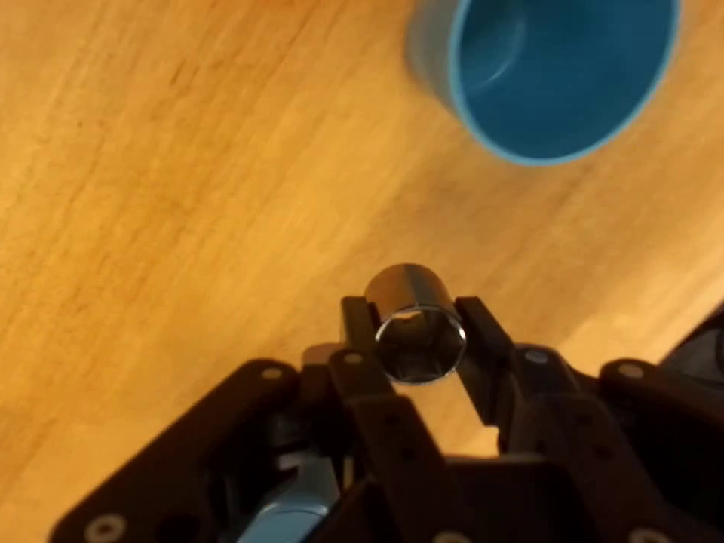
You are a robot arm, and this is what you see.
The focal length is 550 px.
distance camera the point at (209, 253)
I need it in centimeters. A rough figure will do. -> roughly 27 centimeters
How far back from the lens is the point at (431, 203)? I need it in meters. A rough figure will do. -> roughly 0.29 meters
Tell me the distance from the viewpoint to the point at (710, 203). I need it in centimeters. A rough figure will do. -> roughly 32 centimeters
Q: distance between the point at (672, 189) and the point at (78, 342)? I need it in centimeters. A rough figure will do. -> roughly 33 centimeters
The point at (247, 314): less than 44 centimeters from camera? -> yes
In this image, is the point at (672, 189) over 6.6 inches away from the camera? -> yes
